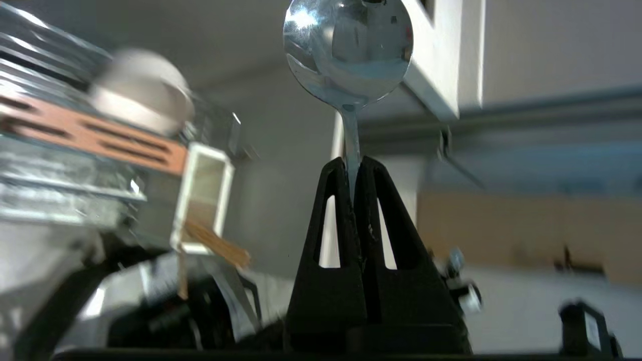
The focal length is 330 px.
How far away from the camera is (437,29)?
1.890 feet

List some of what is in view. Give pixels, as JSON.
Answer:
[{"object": "spoon", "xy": [348, 49]}]
